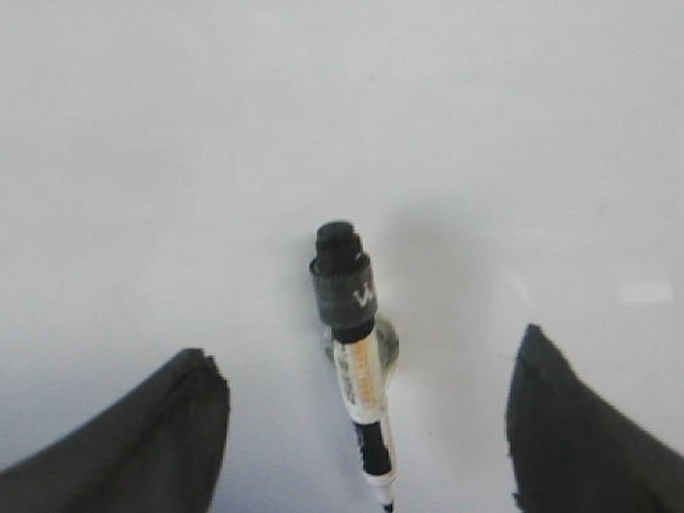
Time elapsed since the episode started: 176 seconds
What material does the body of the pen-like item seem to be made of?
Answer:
It seems to be made of plastic.
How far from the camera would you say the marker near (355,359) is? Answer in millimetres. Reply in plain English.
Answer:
233 mm or so.
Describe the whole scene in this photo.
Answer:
A black and white marker with some orange print sits against a smooth, pale surface, with a small rounded object partly hidden behind it. Two dark, blurry gripper fingers reach in from the lower left and lower right. Soft shadows and a few faint reflections show on the surface.
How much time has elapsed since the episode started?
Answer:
176 seconds
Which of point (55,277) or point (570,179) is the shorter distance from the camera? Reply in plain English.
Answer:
Point (570,179) is the nearer one.
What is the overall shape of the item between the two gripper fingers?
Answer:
A long, thin cylinder
